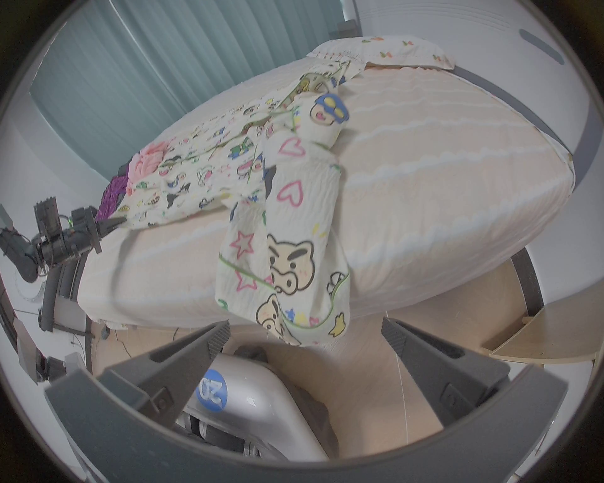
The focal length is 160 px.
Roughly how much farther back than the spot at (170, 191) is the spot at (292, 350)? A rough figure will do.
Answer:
8 inches
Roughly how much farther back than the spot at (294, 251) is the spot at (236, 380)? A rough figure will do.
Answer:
5 inches
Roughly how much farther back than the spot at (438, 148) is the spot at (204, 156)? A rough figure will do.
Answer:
5 inches
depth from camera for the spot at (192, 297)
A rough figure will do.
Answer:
7 inches
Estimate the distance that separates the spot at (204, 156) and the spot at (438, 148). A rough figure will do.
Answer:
15 inches
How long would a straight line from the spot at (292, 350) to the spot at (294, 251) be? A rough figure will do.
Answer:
19 inches
